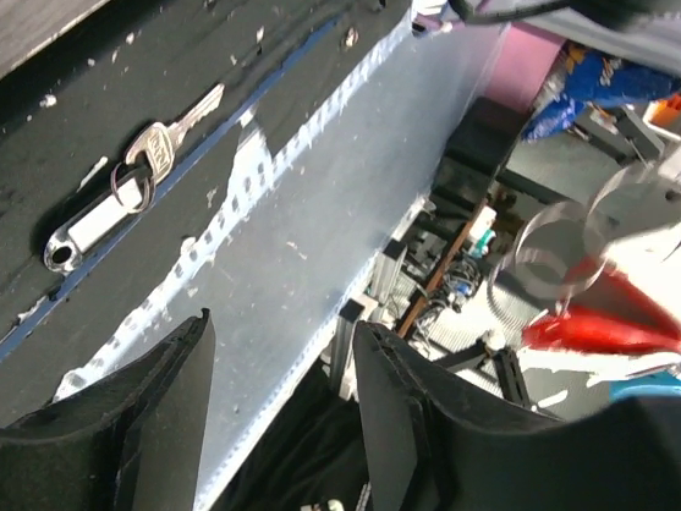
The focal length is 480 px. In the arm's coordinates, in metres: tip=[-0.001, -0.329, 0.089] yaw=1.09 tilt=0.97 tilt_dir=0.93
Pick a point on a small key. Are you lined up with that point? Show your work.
Small key: at (158, 141)
Spot straight below the gripper: (115, 220)
Error right in the picture ≈ 0.029 m
Error up in the picture ≈ 0.015 m
Picture right, in the arm's axes = (cos(yaw), sin(yaw)) = (cos(1.09), sin(1.09)) = (0.462, 0.887)
Picture up, in the arm's axes = (-sin(yaw), cos(yaw)) = (-0.887, 0.462)
Move = error right * picture right + error up * picture up = 0.029 * (0.462, 0.887) + 0.015 * (-0.887, 0.462) = (0.000, 0.033) m
Target = tip + move = (-0.001, -0.329) + (0.000, 0.033) = (-0.001, -0.296) m
Length of the move = sqrt(0.000^2 + 0.033^2) = 0.033 m
Lined up (within 0.02 m)? 0.033 >= 0.02, so no
